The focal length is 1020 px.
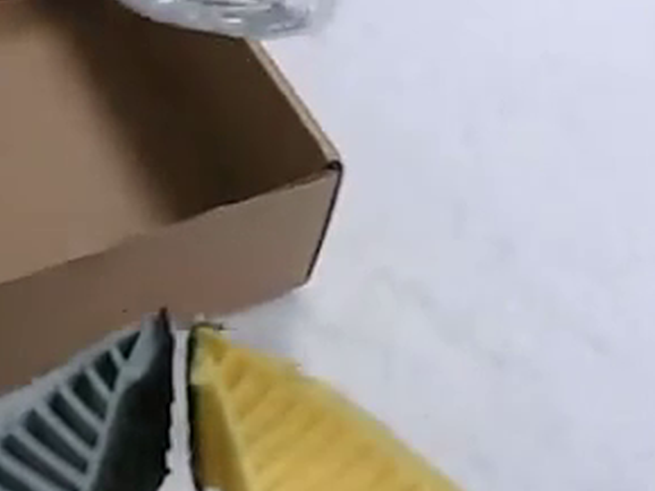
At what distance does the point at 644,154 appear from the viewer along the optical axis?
13.68 inches

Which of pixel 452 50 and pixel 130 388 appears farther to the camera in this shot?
pixel 452 50

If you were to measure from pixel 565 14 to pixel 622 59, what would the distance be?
0.094 feet

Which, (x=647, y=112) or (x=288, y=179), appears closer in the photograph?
(x=288, y=179)

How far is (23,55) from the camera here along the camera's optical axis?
0.322 m

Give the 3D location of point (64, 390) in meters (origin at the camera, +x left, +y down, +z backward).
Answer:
(0.027, 0.015, -0.107)

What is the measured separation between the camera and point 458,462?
10.55 inches

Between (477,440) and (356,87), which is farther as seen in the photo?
(356,87)

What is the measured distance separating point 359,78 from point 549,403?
4.99 inches

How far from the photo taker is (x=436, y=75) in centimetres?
35.4

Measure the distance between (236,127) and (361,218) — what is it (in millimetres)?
50

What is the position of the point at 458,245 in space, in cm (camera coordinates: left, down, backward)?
(-3.9, 0.0, -31.0)

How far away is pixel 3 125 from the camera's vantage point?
303 mm

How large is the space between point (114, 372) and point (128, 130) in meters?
0.205

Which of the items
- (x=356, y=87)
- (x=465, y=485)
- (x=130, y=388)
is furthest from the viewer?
(x=356, y=87)

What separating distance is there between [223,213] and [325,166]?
0.028m

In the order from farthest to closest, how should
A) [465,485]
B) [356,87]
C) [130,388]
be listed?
[356,87]
[465,485]
[130,388]

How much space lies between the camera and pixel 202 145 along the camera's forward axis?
0.309 meters

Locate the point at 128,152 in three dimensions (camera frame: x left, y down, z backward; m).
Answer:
(0.060, -0.028, -0.304)

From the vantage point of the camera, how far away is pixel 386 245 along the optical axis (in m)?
0.304

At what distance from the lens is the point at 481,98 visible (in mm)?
351

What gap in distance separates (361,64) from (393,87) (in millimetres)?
14

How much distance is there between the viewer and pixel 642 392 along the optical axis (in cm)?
29.1
